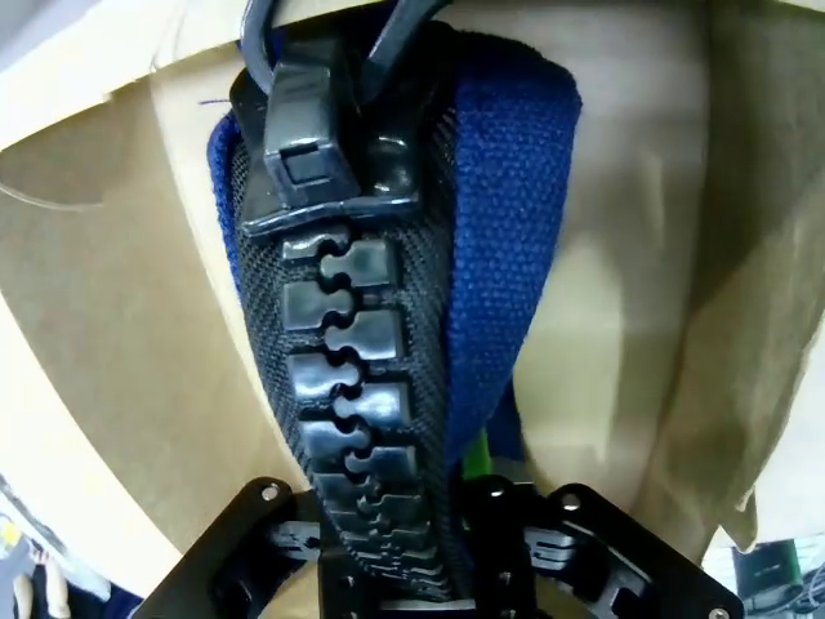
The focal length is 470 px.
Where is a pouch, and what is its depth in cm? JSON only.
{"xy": [388, 258], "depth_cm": 5.8}
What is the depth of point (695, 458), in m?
0.12
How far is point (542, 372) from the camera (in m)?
0.17
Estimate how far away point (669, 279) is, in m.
0.14
